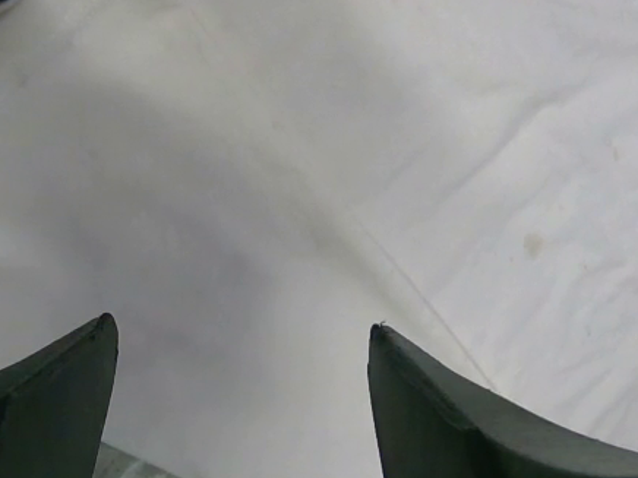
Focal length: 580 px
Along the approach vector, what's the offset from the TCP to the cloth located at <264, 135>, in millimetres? Approx. 94 millimetres
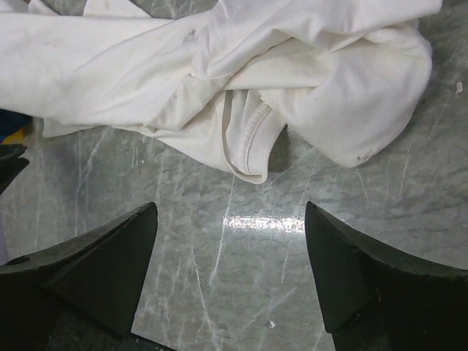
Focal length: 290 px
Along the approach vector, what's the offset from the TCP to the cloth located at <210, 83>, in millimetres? Approx. 145 millimetres
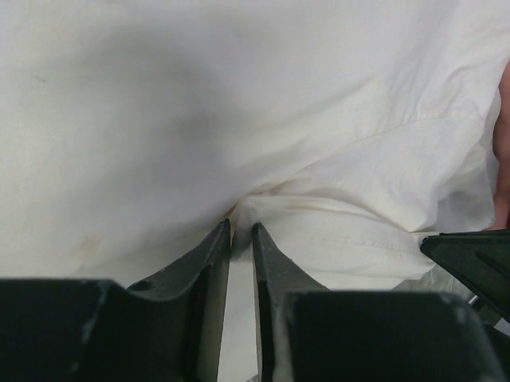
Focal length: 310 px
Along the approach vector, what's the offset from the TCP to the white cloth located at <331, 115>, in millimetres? Approx. 74 millimetres
